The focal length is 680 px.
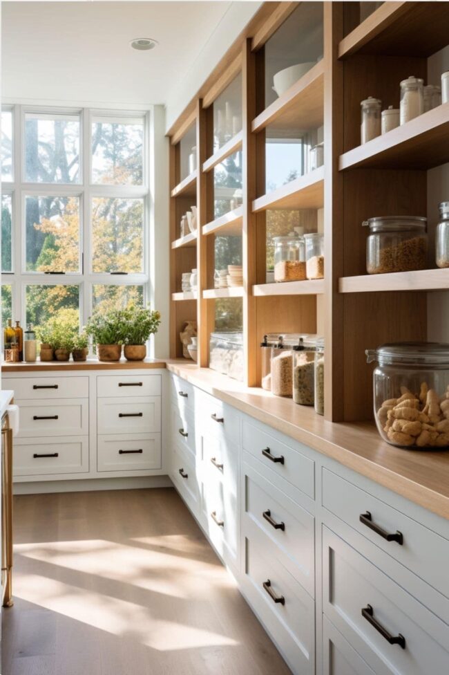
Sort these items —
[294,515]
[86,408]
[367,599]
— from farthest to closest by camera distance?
[86,408] → [294,515] → [367,599]

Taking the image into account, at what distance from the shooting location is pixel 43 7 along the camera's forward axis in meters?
3.47

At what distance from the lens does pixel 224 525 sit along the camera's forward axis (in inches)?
123

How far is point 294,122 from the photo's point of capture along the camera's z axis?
2.93 metres

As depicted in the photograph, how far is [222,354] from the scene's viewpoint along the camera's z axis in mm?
3898

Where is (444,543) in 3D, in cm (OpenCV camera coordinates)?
(43, 40, 132)

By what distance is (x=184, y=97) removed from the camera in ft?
14.8

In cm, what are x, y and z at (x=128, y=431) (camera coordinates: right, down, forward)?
(-66, 65, 475)

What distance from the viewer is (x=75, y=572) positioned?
10.5 ft

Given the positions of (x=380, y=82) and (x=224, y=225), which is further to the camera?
(x=224, y=225)

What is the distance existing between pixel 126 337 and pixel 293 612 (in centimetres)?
302

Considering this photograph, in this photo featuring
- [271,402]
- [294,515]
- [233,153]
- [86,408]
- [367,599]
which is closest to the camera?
[367,599]

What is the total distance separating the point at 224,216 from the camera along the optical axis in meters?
3.70

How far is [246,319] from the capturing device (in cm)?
334

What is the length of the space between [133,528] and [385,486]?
2.60 meters

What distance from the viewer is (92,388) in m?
4.68

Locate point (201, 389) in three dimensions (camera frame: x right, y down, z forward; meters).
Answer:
(-0.12, 0.27, 3.58)

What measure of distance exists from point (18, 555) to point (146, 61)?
300 cm

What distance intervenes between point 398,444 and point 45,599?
71.9 inches

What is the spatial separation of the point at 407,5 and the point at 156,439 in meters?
3.49

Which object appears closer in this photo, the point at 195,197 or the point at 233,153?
the point at 233,153

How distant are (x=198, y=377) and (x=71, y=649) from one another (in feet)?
5.21

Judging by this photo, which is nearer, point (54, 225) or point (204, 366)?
point (204, 366)
